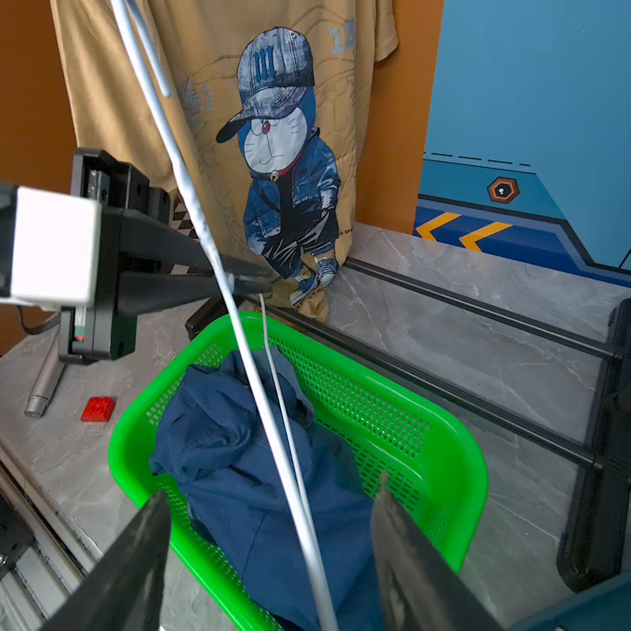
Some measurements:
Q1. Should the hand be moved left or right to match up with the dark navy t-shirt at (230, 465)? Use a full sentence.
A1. To grasp the dark navy t-shirt at (230, 465), the jaws have to slide left.

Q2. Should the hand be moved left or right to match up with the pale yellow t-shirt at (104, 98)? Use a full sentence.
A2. To grasp the pale yellow t-shirt at (104, 98), the jaws have to slide left.

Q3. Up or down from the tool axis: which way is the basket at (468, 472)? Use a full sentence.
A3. For pointing at the basket at (468, 472), the required vertical shift in the gripper's frame is down.

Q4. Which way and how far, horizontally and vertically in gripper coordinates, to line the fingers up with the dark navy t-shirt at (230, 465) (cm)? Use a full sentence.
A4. The sideways and vertical offset from the gripper's axis to the dark navy t-shirt at (230, 465) is 4.6 cm left and 21.8 cm down.

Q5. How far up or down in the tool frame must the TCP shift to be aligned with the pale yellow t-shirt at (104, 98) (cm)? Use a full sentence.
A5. In the gripper's own frame, the vertical correction needed to align with the pale yellow t-shirt at (104, 98) is 10.3 cm up.

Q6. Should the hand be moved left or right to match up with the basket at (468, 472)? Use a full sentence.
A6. To grasp the basket at (468, 472), the jaws have to slide right.

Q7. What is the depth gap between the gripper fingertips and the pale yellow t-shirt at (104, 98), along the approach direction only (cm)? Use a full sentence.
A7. Depth-wise, along the approach, the pale yellow t-shirt at (104, 98) lies in front of the fingers by 29.0 cm.

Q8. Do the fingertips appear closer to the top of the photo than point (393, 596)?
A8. Yes.

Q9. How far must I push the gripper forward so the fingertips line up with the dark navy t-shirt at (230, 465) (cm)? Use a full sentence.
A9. In the gripper's forward direction, the gap from the tips to the dark navy t-shirt at (230, 465) measures 20.3 cm.

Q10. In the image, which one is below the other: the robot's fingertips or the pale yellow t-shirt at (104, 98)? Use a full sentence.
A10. In the image, the robot's fingertips are below the pale yellow t-shirt at (104, 98).

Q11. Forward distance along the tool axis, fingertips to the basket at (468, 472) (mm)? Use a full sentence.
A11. Along where the gripper points, the separation between its tips and the basket at (468, 472) is 179 mm.

